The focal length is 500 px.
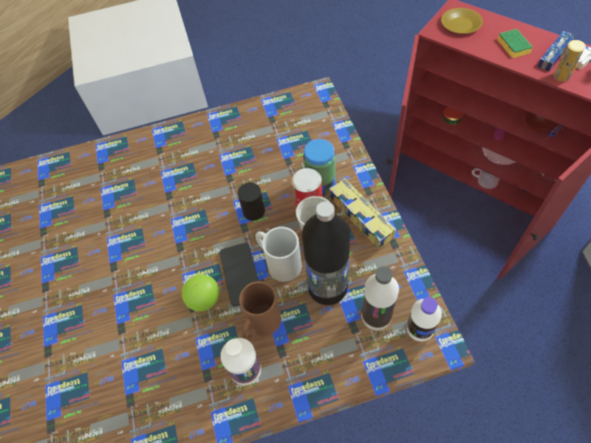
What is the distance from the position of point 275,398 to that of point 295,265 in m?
0.27

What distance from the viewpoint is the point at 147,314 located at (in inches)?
43.49

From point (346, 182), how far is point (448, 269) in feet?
3.60

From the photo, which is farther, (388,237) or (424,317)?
(388,237)

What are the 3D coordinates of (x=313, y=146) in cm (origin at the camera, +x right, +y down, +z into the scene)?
(4.2, -17.2, 115.6)

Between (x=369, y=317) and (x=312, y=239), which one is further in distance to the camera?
(x=369, y=317)

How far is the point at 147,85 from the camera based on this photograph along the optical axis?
2503mm

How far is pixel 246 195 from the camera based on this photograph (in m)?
1.16

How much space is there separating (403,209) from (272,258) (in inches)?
54.31

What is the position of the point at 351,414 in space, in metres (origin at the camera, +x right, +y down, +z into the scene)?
(0.205, 0.709, 1.843)

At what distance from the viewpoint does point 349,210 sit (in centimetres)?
117.2

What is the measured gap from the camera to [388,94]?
2699 mm

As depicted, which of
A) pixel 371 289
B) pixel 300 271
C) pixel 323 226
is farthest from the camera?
pixel 300 271

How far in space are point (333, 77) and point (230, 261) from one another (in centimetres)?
190.4

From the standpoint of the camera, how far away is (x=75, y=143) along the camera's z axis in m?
2.66

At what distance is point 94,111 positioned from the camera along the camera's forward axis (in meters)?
2.54

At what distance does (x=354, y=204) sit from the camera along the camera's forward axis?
46.27 inches
